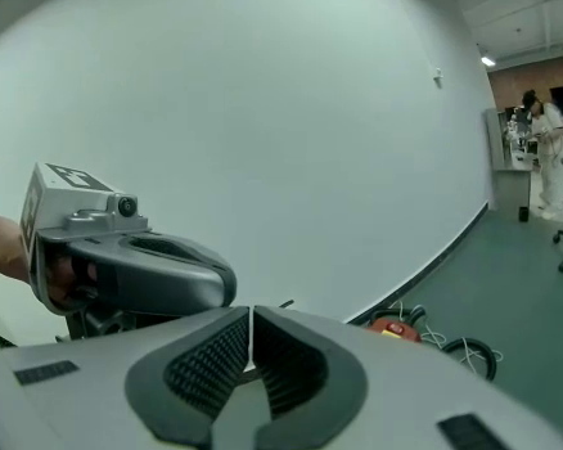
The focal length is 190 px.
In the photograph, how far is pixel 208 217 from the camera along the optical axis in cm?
64.9

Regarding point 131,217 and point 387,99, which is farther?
point 387,99

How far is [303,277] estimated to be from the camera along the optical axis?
83.9 centimetres

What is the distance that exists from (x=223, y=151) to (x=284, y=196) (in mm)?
285

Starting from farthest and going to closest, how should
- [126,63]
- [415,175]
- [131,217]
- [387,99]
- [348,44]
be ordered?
[415,175]
[387,99]
[348,44]
[126,63]
[131,217]

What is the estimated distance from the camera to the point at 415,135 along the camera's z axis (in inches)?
37.90

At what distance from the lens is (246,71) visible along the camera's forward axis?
58.9 centimetres

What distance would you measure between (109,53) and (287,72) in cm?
70.2

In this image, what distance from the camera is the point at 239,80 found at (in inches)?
23.19

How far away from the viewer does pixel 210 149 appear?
1.985ft

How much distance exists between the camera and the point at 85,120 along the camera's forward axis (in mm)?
407

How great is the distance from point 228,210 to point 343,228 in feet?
1.694

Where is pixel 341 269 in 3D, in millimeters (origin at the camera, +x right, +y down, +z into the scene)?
(285, 210, 908)

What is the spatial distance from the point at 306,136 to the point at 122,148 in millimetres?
686

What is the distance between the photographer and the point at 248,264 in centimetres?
73.6

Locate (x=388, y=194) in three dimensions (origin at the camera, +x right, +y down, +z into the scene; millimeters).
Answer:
(552, -147, 942)

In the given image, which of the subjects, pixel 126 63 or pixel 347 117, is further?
pixel 347 117

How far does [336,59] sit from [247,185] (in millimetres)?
723

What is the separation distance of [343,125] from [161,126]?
2.410 feet

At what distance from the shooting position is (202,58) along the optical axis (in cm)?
52.0

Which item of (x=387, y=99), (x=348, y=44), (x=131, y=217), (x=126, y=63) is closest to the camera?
(x=131, y=217)

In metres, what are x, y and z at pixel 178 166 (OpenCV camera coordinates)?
(-0.348, -0.199, 0.575)
